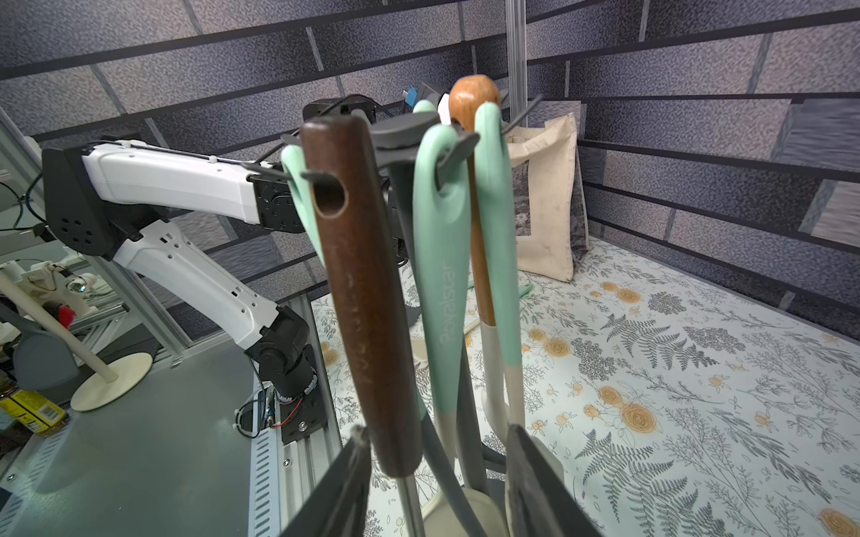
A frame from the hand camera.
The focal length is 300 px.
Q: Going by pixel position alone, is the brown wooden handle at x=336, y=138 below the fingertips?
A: No.
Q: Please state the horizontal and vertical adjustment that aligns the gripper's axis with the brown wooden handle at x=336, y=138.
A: 24 millimeters left and 82 millimeters up.
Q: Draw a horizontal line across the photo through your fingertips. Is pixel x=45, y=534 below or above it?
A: Below.
